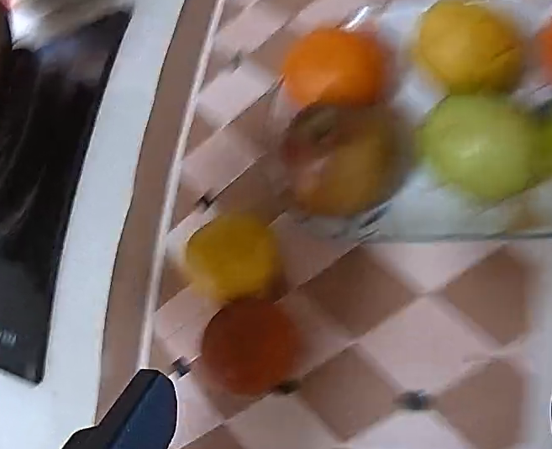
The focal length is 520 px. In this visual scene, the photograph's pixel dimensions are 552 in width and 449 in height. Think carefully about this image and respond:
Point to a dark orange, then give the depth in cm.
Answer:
[250, 345], 27.2 cm

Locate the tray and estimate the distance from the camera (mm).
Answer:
[492, 223], 246 mm

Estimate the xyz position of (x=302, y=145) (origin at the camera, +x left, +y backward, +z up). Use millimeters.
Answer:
(-13, -265, 40)

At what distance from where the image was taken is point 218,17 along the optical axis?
0.45 metres

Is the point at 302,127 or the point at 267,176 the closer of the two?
the point at 302,127

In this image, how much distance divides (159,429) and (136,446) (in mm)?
11

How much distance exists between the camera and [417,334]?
27.3 cm

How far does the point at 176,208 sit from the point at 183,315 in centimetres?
8.3

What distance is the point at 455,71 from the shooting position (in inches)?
9.70

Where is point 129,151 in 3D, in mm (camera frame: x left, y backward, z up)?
(132, -448, 64)

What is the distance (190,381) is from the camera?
34.4cm

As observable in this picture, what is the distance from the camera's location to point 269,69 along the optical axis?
1.277 ft

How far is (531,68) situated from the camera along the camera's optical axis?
0.27 metres

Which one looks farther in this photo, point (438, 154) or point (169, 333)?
point (169, 333)

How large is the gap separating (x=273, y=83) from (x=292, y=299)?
165 millimetres

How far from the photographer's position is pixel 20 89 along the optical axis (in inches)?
18.45

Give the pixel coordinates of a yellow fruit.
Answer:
[232,254]

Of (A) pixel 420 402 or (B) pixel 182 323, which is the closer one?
(A) pixel 420 402

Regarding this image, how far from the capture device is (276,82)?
38.1cm

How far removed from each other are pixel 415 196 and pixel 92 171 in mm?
317
